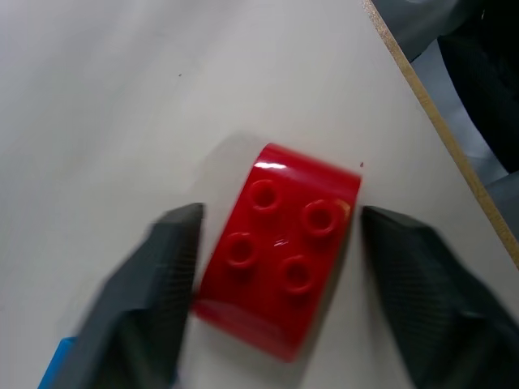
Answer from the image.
* **the red block width (real):** 1.2 in
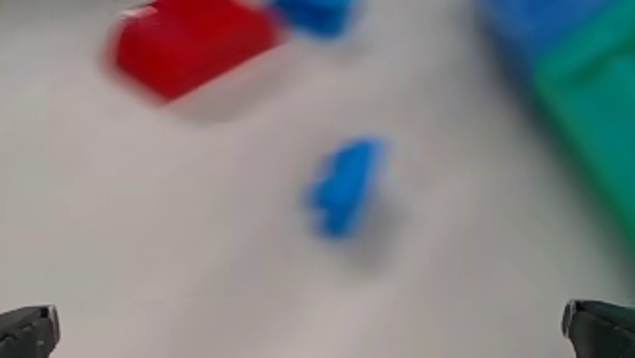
* **the smaller blue block at [345, 183] width (real):** 0.7 in
